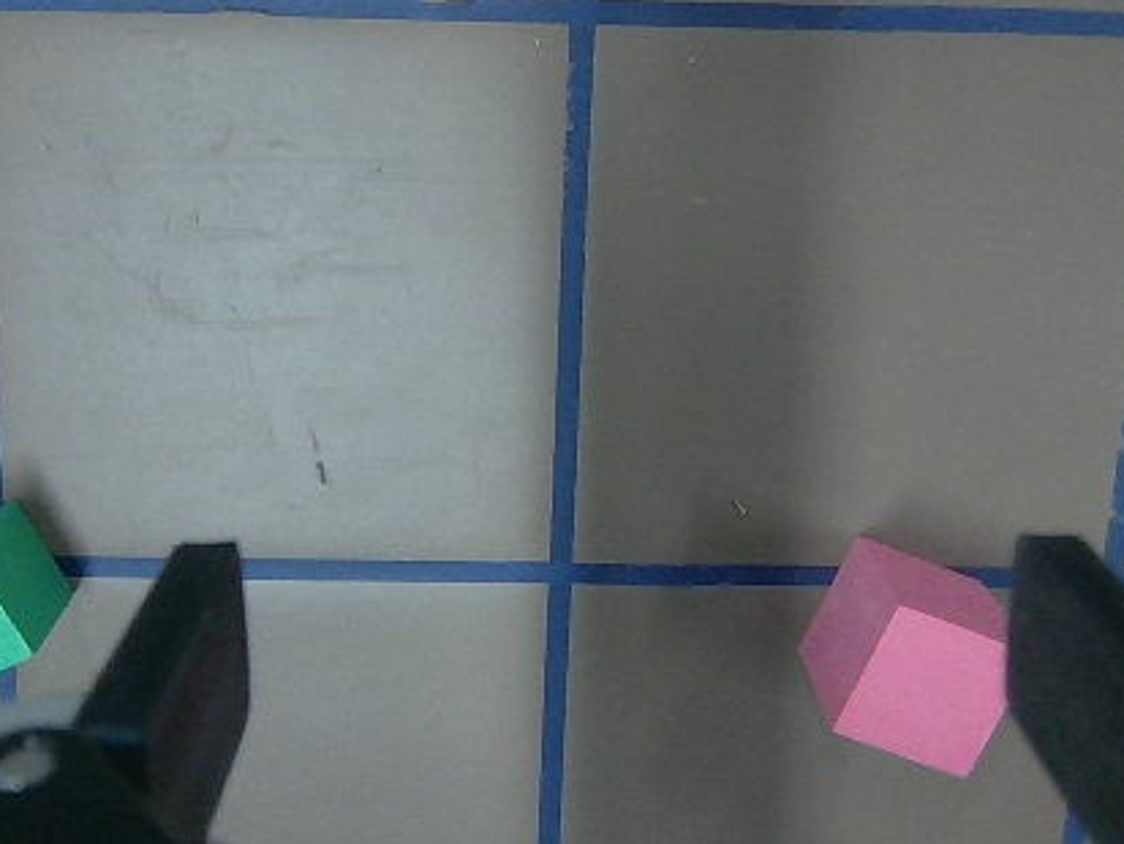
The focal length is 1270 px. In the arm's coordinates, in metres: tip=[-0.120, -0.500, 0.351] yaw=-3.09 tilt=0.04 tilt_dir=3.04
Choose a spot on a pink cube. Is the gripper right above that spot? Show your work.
Pink cube: pixel (907, 638)
Going straight down, the gripper lands at: (547, 165)
Gap right in the image ≈ 0.134 m
Gap up in the image ≈ -0.176 m
Image right, in the arm's axes = (cos(yaw), sin(yaw)) = (cos(-3.09), sin(-3.09)) = (-0.999, -0.052)
Image up, in the arm's axes = (-sin(yaw), cos(yaw)) = (0.052, -0.999)
Move = gap right × image right + gap up × image up = 0.134 × (-0.999, -0.052) + (-0.176) × (0.052, -0.999) = (-0.143, 0.169) m
New position = tip + move = (-0.120, -0.500) + (-0.143, 0.169) = (-0.263, -0.331) m
Length of the move = √((-0.143)² + 0.169²) = 0.221 m
Lined up (within 0.02 m)? 0.221 ≥ 0.02, so no
